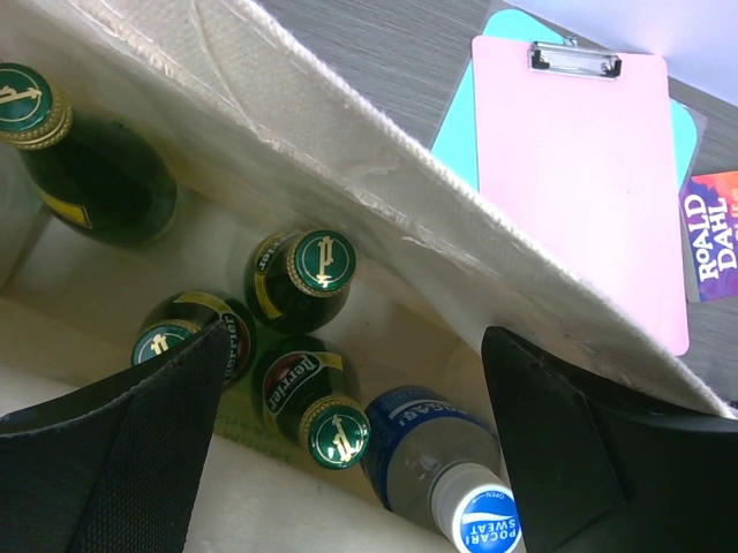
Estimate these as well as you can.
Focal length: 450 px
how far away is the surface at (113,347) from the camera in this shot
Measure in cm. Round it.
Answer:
It's 32 centimeters away.
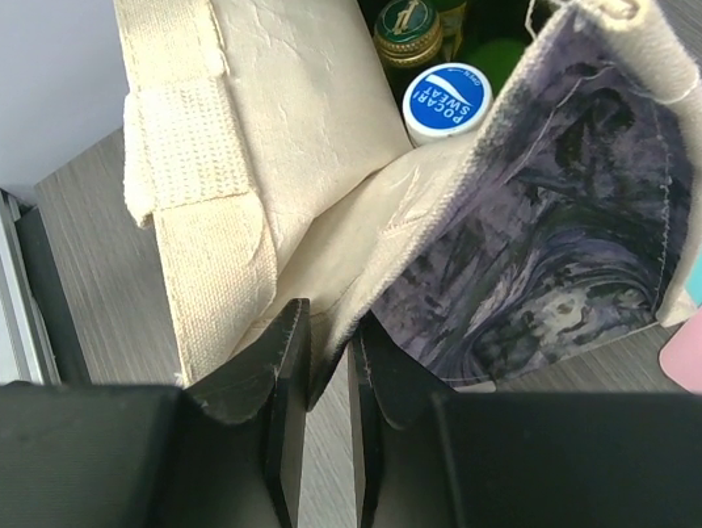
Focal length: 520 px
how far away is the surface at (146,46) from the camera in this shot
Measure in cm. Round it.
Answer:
It's 15 centimeters away.
